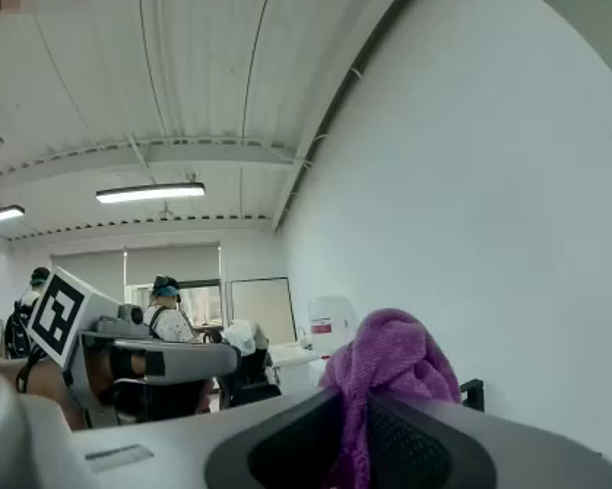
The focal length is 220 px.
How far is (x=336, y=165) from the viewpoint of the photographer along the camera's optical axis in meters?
1.763

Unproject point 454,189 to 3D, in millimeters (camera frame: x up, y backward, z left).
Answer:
(225, -687, -528)

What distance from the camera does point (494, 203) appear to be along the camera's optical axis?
1.742ft

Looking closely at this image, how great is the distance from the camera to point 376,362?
88 mm

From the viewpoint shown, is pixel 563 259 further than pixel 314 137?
No

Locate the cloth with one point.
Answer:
(387, 358)

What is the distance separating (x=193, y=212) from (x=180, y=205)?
317 millimetres

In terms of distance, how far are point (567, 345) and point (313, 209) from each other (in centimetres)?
224.8

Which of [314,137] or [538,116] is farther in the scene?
[314,137]

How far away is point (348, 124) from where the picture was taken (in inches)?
61.98

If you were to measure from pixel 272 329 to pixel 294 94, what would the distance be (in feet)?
10.396

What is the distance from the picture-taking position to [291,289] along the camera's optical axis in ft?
11.871

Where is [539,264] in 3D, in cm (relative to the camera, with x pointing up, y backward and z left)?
(-2.9, -38.1, -61.4)

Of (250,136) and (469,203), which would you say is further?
(250,136)

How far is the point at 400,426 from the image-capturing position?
0.059 metres

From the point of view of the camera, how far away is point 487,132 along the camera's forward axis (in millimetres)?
547

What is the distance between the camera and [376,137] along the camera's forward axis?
1215mm

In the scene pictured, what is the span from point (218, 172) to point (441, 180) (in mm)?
2683
